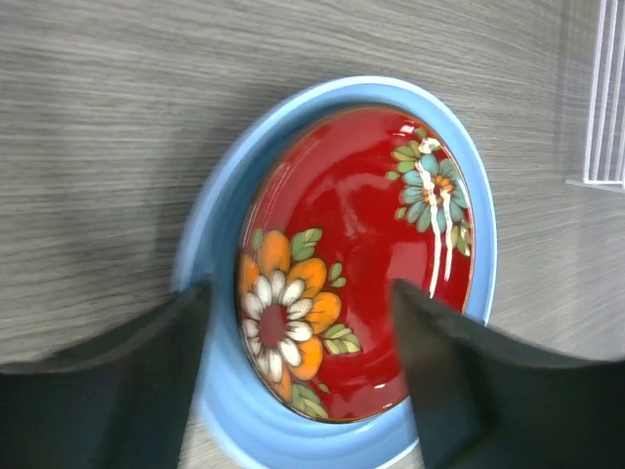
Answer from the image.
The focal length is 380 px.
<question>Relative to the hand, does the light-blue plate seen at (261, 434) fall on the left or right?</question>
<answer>Left.</answer>
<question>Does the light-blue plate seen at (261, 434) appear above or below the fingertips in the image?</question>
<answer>Below.</answer>
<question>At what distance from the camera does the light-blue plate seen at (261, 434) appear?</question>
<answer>Approximately 16.6 cm.</answer>
